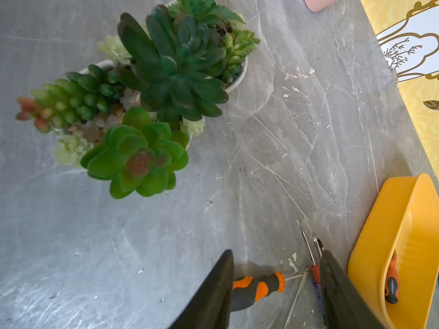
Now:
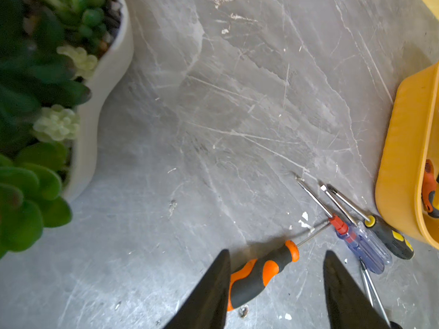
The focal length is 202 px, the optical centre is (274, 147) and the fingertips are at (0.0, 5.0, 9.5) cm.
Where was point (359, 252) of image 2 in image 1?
[324, 308]
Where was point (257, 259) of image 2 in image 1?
[253, 277]
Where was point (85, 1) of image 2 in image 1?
[237, 61]
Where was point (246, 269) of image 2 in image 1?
[245, 281]
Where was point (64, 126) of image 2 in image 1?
[197, 126]
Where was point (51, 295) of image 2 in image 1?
[102, 239]
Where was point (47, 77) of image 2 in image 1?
[209, 98]
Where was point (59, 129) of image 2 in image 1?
[194, 127]
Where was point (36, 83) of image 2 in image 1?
[196, 96]
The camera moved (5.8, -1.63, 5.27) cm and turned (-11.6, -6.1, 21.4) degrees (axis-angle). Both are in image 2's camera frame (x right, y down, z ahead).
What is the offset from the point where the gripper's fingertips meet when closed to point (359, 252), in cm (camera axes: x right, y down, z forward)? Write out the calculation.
In image 1: (324, 308)
Lens distortion: small, but non-square pixels can throw off triangulation
Depth by eye ≈ 24.1 cm
Right of the camera ≈ 10.2 cm
Down from the camera ≈ 11.7 cm
Offset = (right, down, depth) - fingertips = (10.2, 11.7, 24.1) - (0.0, 5.0, 9.5) = (10.2, 6.7, 14.6) cm
Is that point where the fingertips would close? no
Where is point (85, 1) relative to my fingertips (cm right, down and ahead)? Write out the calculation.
In image 1: (237, 61)
Lens distortion: small
Corrected for the turn = (237, 61) rotated by (11.6, 6.1, -21.4) degrees = (217, 29)
Shift in x = 217 - 85 = 132 px
Pixels from centre = 217 - 274 = -57 px
Depth = (focal length * move right - pixels from centre * move ahead) / shift = (202 * 5.8 - (-57) * 5.27) / 132 = (1171.6 - (-300.39)) / 132 = 1471.99 / 132 = 11.2 cm
Right of the camera ≈ -10.5 cm
Down from the camera ≈ -7.7 cm
Offset = (right, down, depth) - fingertips = (-10.5, -7.7, 11.2) - (0.0, 5.0, 9.5) = (-10.5, -12.7, 1.7) cm
Is that point where the fingertips would close? no
